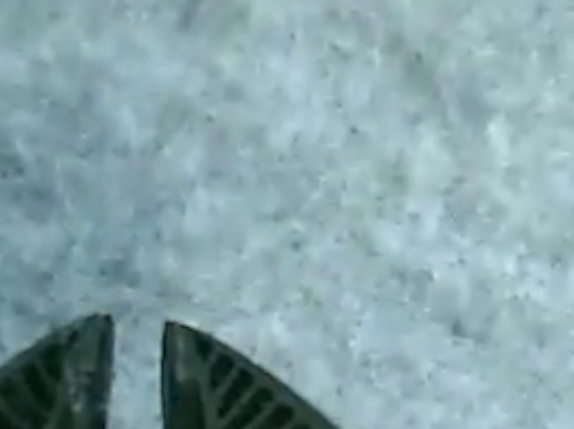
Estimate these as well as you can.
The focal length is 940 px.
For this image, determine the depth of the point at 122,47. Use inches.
5.1 in
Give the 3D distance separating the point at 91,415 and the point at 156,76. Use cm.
4.9 cm
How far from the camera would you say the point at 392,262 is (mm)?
138 mm
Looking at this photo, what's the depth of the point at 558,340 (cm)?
14.3 cm
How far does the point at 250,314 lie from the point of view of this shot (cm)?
13.2 cm
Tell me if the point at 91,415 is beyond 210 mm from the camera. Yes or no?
no
